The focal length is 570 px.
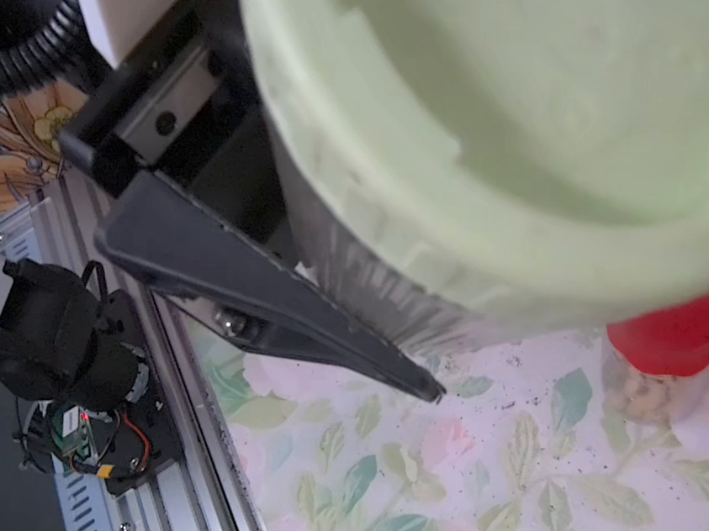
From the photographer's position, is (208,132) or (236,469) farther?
(236,469)

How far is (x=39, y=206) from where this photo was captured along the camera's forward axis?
0.76 metres

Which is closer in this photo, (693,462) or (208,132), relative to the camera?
(208,132)

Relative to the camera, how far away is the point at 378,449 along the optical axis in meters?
0.46

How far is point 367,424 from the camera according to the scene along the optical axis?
1.545 ft

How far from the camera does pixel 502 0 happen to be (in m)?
0.06

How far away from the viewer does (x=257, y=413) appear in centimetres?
51.6

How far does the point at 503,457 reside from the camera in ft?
1.36

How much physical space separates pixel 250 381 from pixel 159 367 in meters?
0.10

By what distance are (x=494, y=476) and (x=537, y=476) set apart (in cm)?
3.4

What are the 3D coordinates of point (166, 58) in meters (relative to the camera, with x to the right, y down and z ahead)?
(-0.043, -0.044, 0.153)

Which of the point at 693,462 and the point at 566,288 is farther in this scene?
the point at 693,462

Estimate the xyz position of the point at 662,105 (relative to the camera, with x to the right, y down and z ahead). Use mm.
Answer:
(36, -17, 64)

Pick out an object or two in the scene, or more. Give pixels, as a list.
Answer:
- red-lid jar (666, 353)

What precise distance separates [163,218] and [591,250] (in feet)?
0.34

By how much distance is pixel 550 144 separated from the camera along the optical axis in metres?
0.06

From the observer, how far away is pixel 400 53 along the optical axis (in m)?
0.06
